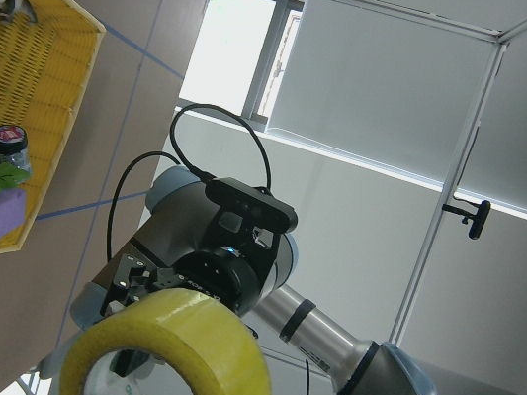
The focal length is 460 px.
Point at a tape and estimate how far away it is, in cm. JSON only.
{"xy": [179, 325], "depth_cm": 22.6}
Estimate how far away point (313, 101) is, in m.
2.531
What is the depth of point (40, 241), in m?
0.925
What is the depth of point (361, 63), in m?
2.480
